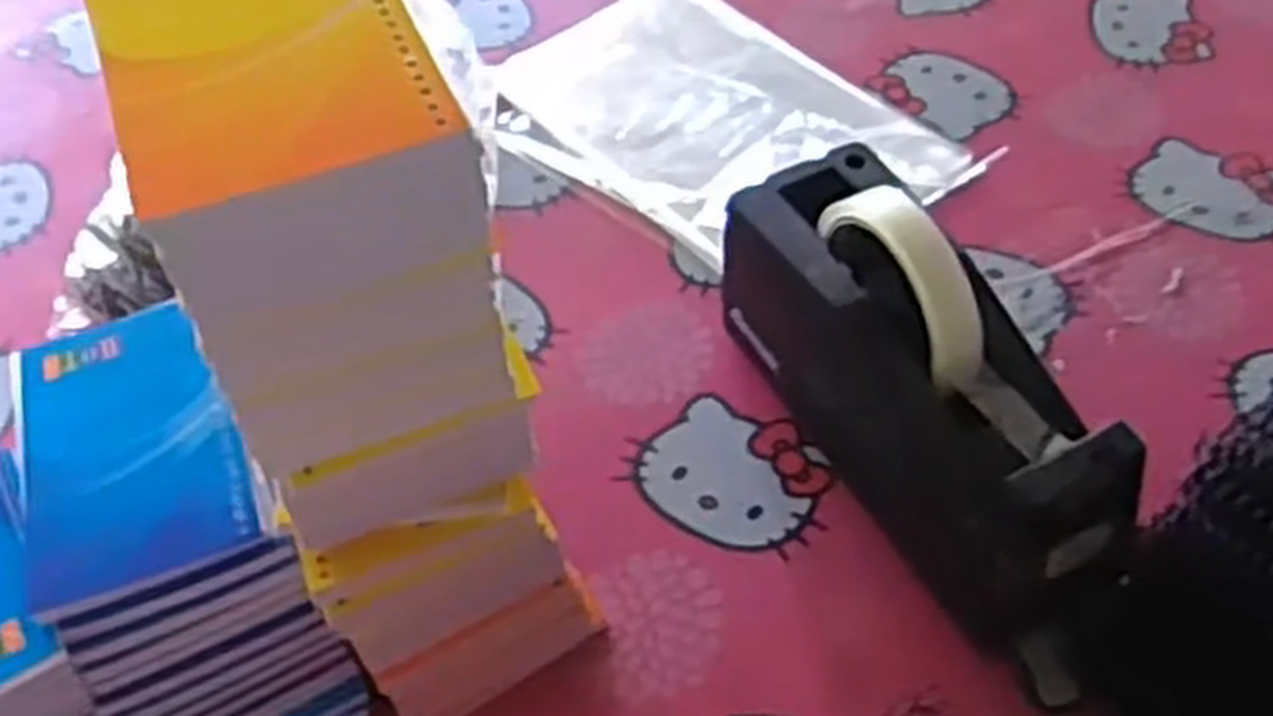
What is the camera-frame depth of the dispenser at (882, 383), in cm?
52.3
